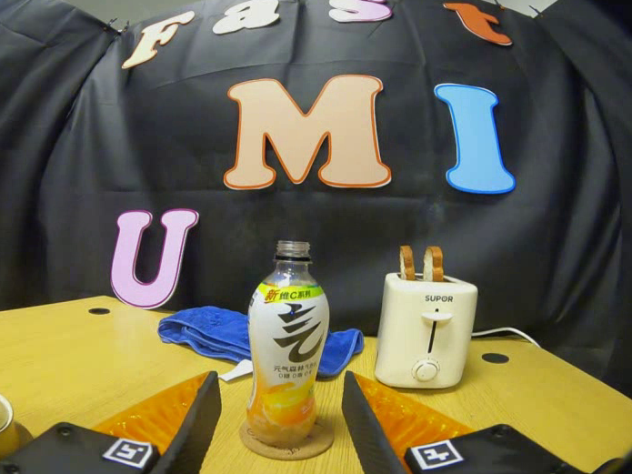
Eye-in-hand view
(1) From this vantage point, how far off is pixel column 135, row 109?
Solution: 26.1 inches
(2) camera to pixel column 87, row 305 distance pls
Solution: 22.7 inches
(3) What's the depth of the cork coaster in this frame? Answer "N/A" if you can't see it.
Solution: 7.3 inches
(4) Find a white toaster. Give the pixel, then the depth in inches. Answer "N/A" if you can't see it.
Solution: column 426, row 331, 11.7 inches
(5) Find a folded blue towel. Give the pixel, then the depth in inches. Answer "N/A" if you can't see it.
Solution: column 228, row 331, 17.2 inches
